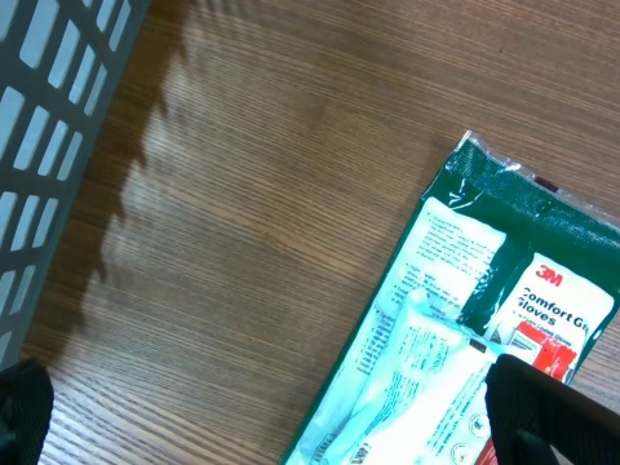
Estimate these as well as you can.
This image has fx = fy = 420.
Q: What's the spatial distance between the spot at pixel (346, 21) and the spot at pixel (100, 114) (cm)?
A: Approximately 16.6 cm.
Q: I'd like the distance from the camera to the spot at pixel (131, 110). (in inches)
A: About 10.2 in from the camera.
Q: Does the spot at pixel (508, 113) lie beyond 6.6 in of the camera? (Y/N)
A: Y
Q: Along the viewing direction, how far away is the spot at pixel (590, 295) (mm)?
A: Around 269 mm.
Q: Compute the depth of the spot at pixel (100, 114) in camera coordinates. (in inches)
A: Around 9.2 in.
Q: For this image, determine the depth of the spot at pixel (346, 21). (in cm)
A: It's about 27.4 cm away.
